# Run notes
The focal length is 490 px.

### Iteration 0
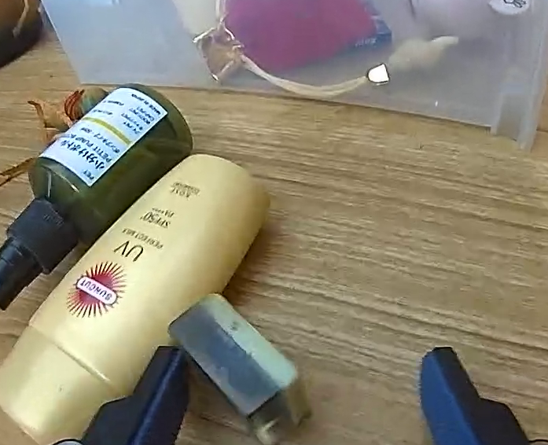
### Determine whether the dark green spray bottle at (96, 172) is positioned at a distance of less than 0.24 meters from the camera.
Yes.

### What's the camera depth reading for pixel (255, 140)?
About 0.20 meters.

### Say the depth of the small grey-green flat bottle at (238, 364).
About 0.11 meters.


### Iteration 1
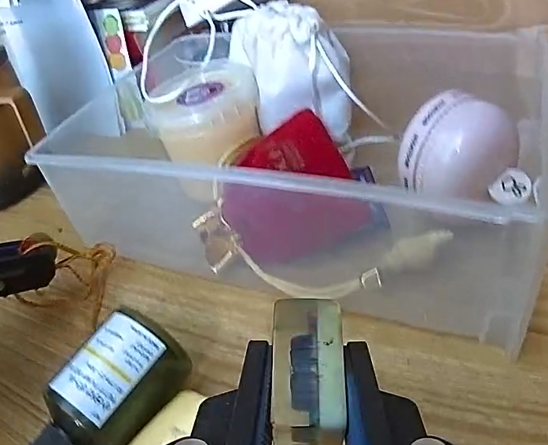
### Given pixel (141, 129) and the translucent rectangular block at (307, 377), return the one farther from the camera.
Pixel (141, 129).


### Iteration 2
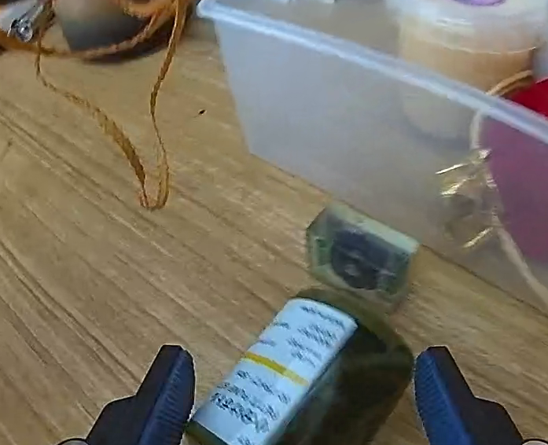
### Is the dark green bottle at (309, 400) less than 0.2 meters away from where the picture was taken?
Yes.

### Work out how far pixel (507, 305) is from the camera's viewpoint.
About 0.15 meters.

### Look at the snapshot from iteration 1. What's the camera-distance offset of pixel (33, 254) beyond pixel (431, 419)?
About 0.06 meters.

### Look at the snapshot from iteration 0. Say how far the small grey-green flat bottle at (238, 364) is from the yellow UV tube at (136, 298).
About 0.04 meters.

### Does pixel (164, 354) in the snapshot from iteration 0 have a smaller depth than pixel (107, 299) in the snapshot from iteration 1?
Yes.

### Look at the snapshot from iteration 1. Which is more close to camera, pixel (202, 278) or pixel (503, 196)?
Pixel (503, 196).

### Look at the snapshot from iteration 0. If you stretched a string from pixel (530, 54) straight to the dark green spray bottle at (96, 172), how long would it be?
About 0.15 meters.

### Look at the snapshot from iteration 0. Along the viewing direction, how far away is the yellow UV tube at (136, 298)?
About 0.12 meters.

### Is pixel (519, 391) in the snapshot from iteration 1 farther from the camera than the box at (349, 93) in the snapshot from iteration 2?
Yes.

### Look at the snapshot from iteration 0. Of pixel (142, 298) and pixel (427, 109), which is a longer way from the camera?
Pixel (427, 109).

